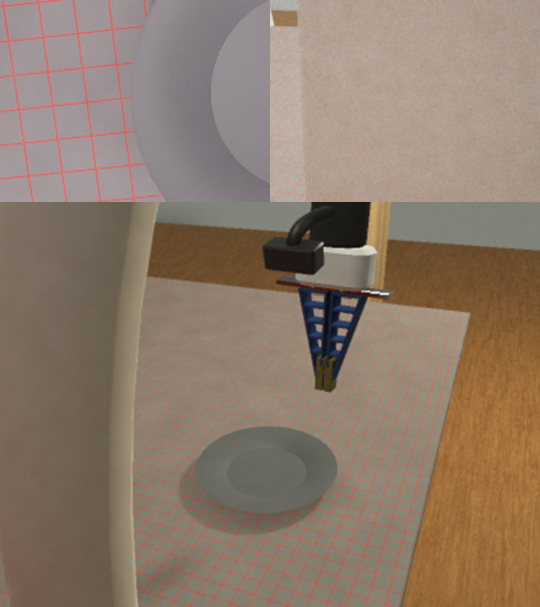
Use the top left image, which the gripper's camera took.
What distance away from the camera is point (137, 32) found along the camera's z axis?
11.41 inches

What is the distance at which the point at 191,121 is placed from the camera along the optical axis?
0.935 feet

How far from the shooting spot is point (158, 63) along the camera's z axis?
0.913ft

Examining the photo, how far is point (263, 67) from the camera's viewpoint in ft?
0.924

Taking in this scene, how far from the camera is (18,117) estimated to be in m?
0.303
